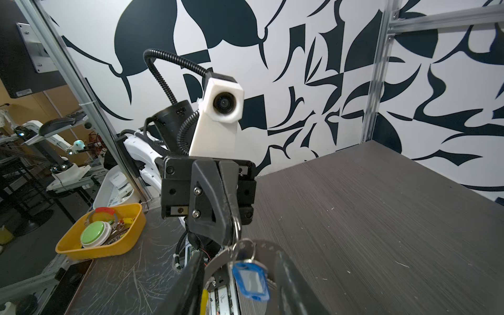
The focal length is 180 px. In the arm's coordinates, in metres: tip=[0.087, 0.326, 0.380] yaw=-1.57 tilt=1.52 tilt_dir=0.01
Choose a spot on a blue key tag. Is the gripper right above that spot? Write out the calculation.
Blue key tag: at (249, 270)
Spot straight below the gripper: (246, 287)
Error right in the image ≈ 0.003 m
Error up in the image ≈ 0.006 m
Image right, in the arm's axes = (cos(yaw), sin(yaw)) = (cos(-1.57), sin(-1.57)) = (0.001, -1.000)
Image up, in the arm's axes = (-sin(yaw), cos(yaw)) = (1.000, 0.001)
Move = error right * image right + error up * image up = 0.003 * (0.001, -1.000) + 0.006 * (1.000, 0.001) = (0.006, -0.003) m
Goal = tip + move = (0.087, 0.326) + (0.006, -0.003) = (0.093, 0.323) m
Length of the move = sqrt(0.006^2 + (-0.003)^2) = 0.007 m
Lined up (within 0.02 m)? 0.007 < 0.02, so yes
